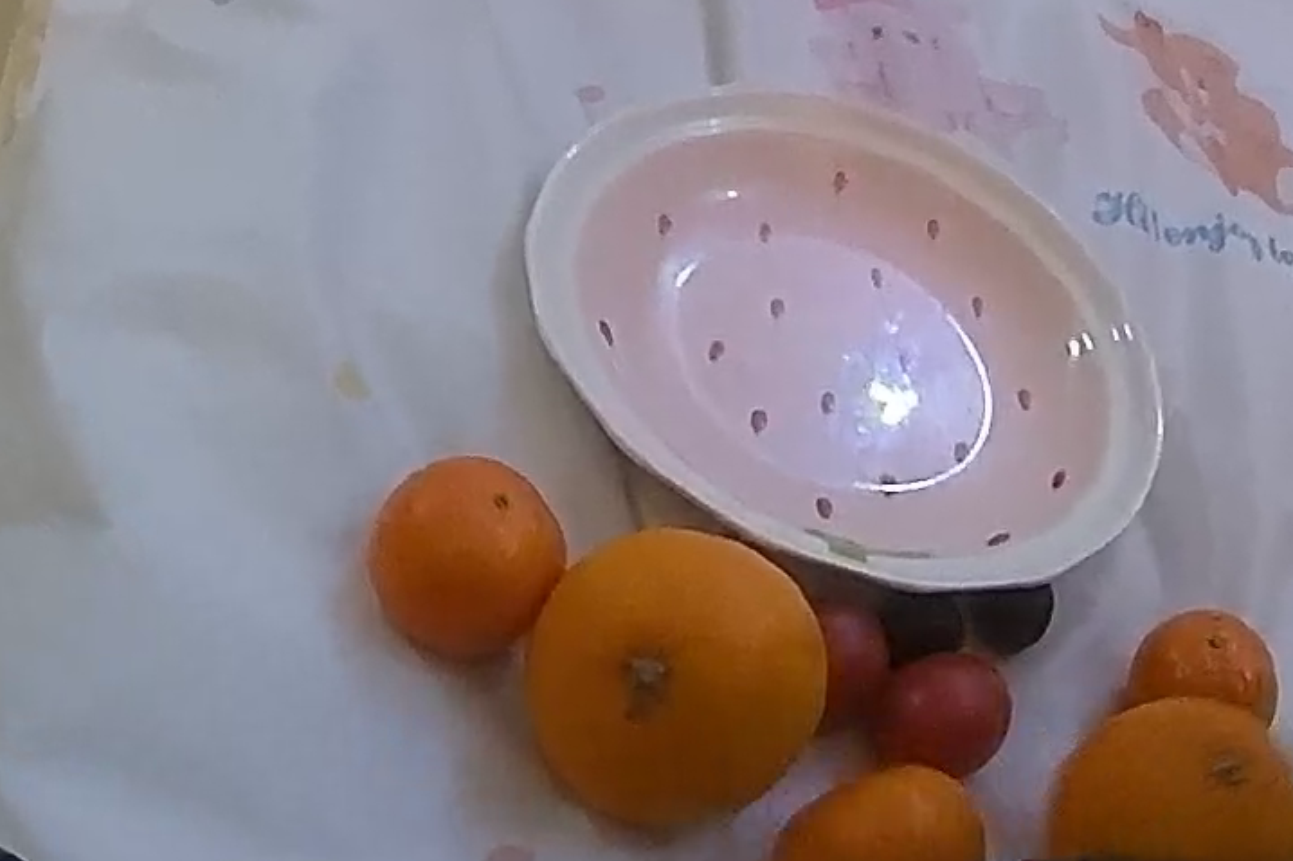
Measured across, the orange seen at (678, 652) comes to 61mm.
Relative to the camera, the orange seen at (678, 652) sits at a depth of 212mm.
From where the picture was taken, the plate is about 340mm away.
